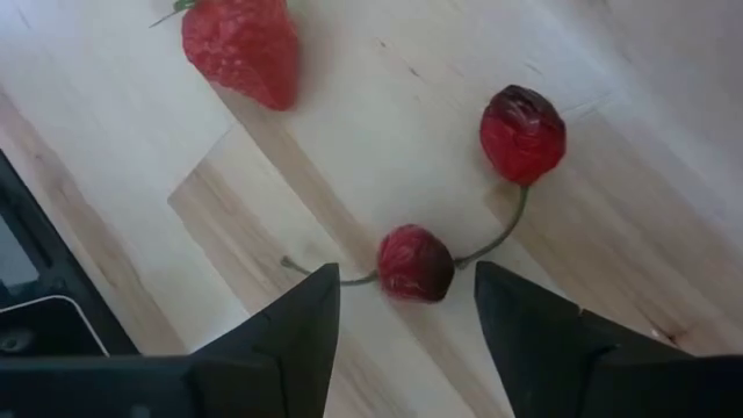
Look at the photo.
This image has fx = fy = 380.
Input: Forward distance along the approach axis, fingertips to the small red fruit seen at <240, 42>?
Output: 1.3 cm.
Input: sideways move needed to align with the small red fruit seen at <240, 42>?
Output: Left: 4.6 cm.
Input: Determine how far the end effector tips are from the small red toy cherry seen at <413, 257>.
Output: 1.0 cm.
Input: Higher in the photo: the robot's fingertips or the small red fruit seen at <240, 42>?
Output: The small red fruit seen at <240, 42>.
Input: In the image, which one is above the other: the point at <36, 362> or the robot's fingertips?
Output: The robot's fingertips.
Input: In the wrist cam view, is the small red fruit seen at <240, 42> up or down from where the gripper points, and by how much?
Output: Up: 6.3 cm.
